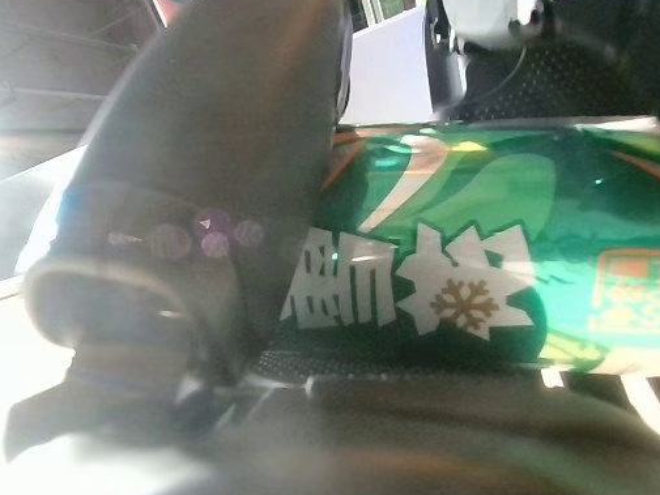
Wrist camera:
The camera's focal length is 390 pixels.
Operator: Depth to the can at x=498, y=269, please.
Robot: 0.07 m
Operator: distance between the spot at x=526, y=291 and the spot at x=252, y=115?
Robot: 0.05 m
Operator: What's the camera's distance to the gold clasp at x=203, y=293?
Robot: Not in view
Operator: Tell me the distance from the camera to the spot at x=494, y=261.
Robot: 0.07 m
